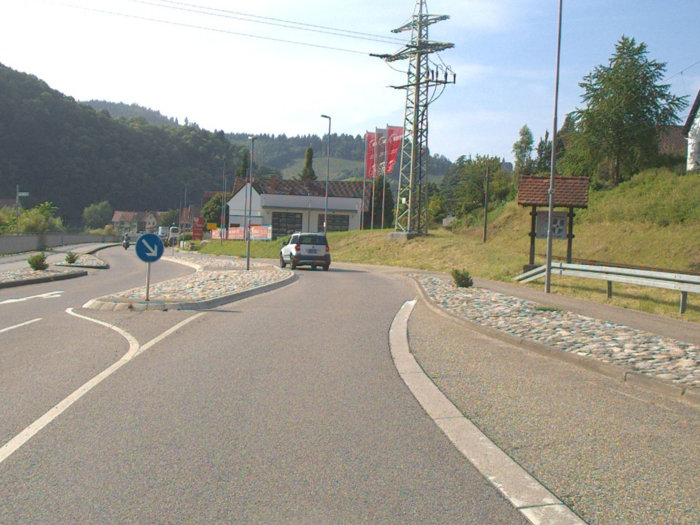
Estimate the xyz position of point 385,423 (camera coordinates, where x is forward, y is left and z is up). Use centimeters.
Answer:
(741, -29, -126)

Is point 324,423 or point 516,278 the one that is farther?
point 516,278

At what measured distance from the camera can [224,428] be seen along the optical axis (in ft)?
23.3

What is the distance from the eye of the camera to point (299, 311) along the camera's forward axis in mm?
18143

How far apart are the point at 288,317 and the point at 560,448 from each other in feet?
34.7

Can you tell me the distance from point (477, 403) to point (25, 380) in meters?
4.64

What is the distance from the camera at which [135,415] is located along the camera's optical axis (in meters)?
7.63

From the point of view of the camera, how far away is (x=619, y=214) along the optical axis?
67068 millimetres

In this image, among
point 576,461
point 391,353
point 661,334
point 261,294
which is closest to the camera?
point 576,461

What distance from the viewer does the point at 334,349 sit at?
39.6 ft

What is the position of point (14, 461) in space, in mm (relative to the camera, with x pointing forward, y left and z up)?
(5903, 2231, -1260)

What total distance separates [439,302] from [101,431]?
43.1 feet

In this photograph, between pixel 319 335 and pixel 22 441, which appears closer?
pixel 22 441

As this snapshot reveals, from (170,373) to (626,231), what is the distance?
56.3m

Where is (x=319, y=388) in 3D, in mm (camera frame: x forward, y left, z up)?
(9049, 307, -1209)

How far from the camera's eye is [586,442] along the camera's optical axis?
6.77 m

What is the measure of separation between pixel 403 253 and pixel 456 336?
32.7 m

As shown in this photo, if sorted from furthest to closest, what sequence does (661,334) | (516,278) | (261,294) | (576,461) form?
(516,278), (261,294), (661,334), (576,461)

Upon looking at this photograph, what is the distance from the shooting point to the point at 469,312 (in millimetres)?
17236

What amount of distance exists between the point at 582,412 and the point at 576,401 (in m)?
0.54

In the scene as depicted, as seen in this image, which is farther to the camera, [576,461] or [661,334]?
[661,334]

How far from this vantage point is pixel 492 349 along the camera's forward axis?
1218cm

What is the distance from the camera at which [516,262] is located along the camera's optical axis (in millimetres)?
32387
